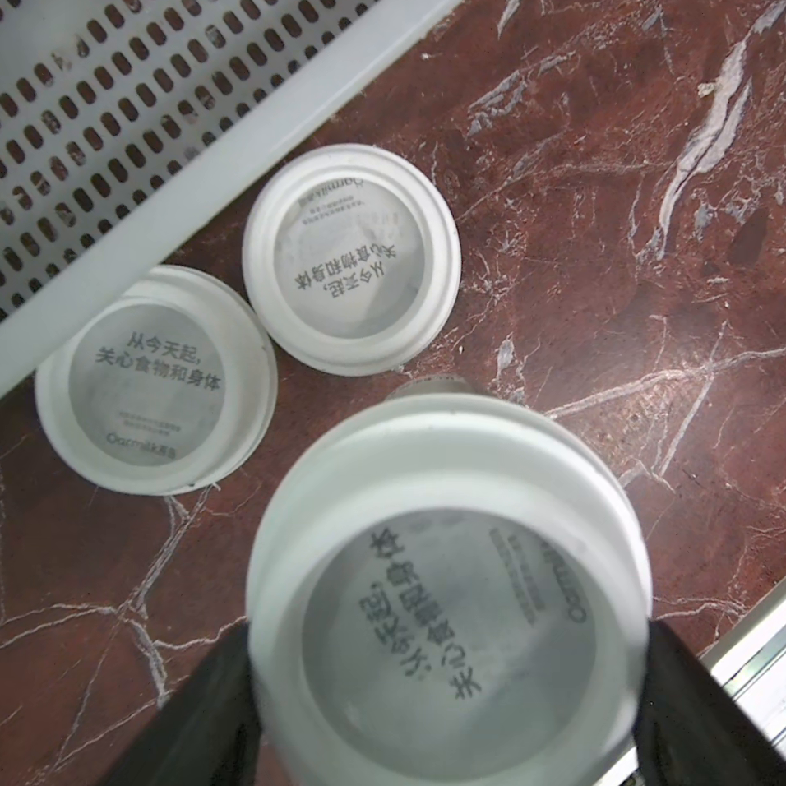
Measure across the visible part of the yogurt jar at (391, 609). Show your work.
True size ≈ 6.3 cm
Endpoints: (246, 609), (651, 609)
Size in pixels = 651 - 246 = 405 px
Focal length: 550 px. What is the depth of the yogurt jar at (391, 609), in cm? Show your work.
Depth = focal length * true size / size in pixels = 550 * 6.3 / 405 = 8.6 cm
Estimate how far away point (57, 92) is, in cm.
23.6
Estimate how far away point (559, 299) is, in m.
0.261
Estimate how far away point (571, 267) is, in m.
0.260
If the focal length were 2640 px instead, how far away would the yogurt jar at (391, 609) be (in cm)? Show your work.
Depth = focal length * true size / size in pixels = 2640 * 6.3 / 405 = 41.1 cm
